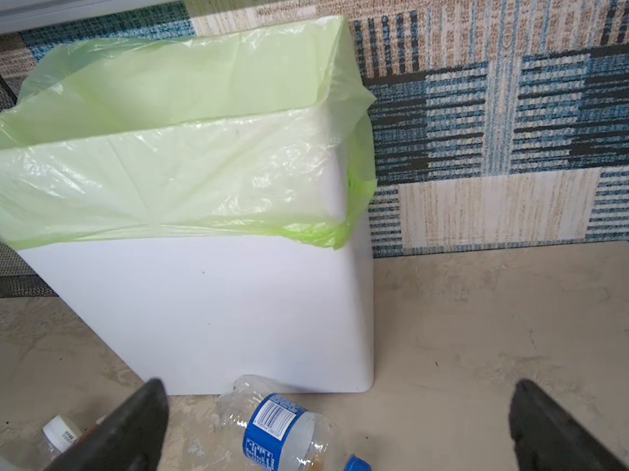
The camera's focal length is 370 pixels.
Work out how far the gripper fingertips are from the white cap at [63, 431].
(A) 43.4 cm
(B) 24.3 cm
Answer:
(A)
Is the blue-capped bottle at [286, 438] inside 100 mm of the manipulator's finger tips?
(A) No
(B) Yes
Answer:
(A)
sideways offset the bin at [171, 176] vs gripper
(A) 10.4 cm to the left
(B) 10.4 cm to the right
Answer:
(A)
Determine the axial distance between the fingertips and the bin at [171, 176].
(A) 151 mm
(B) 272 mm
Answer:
(A)
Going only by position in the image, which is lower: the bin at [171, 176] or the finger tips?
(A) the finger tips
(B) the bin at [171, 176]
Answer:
(A)
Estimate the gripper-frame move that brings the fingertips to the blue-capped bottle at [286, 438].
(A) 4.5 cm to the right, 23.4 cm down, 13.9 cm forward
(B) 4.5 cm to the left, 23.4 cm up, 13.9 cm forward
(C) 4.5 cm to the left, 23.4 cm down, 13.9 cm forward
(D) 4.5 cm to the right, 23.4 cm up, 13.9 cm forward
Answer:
(C)
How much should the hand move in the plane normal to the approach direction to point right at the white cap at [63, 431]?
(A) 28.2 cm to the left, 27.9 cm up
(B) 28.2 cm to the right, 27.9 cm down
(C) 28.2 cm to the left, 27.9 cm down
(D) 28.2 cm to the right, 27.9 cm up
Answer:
(C)
